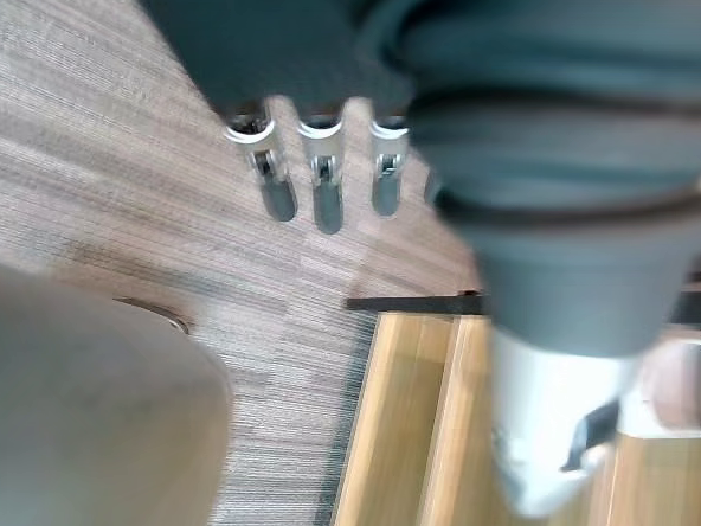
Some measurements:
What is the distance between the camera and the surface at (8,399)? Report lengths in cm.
8.7 cm
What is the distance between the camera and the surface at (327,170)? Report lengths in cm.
15.6 cm
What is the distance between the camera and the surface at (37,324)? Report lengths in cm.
10.6 cm
